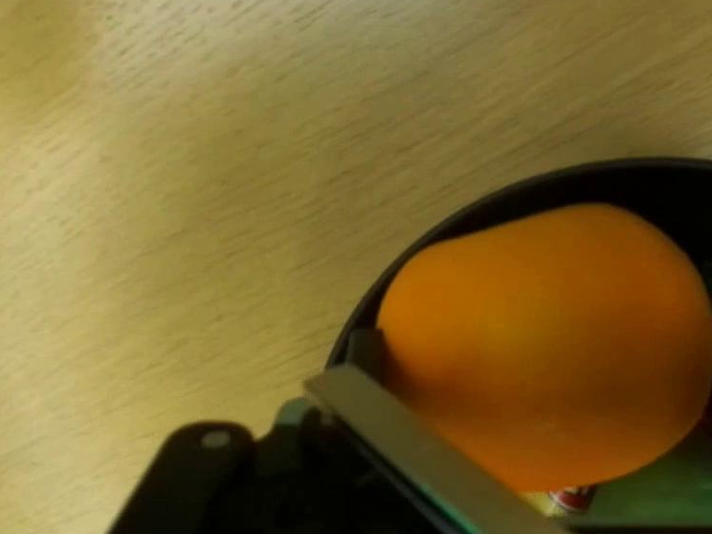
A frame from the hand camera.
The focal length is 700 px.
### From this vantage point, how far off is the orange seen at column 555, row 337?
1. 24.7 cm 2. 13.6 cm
2

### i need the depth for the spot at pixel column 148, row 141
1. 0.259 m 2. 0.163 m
1

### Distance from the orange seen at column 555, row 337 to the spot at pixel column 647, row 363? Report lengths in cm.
1.9 cm.

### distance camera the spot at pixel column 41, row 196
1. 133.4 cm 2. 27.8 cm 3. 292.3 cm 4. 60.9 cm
2

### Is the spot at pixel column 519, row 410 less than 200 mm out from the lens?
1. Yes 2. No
1

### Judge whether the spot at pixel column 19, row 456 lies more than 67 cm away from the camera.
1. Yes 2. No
2

